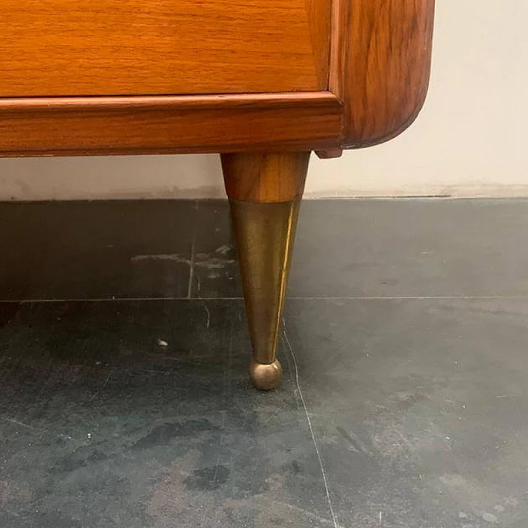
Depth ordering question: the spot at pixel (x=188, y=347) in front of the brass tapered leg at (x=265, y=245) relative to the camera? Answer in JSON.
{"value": false}
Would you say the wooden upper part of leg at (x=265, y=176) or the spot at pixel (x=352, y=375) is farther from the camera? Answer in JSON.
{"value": "spot at pixel (x=352, y=375)"}
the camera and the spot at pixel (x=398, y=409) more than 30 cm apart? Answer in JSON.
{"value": true}
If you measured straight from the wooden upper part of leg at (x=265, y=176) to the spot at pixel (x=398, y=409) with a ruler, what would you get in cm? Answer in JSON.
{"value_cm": 20.0}
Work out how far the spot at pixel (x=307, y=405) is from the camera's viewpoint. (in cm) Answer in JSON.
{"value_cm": 66.9}
